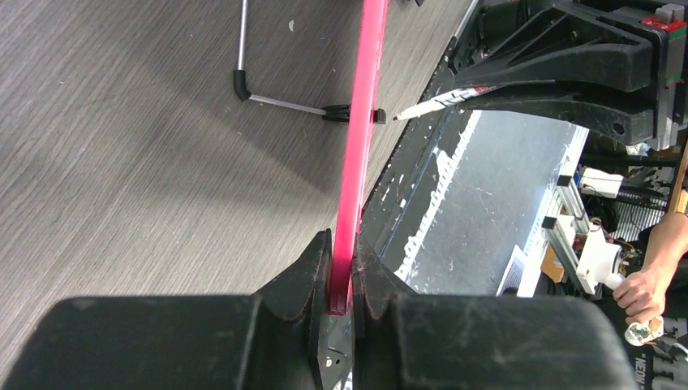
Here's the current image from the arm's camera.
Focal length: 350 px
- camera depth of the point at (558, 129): 793 mm
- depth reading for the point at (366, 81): 123 mm
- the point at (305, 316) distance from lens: 73 mm
